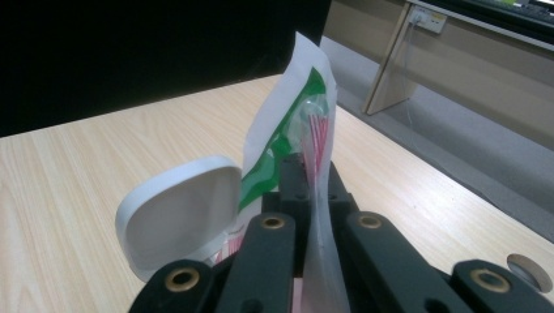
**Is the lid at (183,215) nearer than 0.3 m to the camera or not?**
yes

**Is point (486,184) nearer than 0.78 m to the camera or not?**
no

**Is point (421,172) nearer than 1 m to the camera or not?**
yes

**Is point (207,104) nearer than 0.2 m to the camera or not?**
no

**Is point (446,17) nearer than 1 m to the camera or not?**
no

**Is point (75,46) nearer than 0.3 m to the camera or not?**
no

